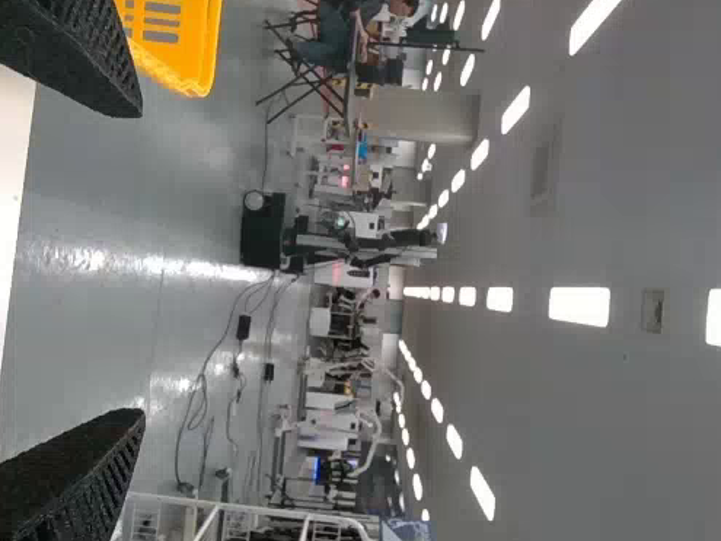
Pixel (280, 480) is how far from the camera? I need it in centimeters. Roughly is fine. 795 centimeters
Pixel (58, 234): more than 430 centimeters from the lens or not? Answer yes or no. no
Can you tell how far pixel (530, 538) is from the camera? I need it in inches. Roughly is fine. 199 inches
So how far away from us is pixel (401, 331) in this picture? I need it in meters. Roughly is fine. 9.58 meters
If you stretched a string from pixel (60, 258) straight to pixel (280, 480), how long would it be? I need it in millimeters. 6679 millimeters
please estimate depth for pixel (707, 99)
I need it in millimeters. 2966 millimeters
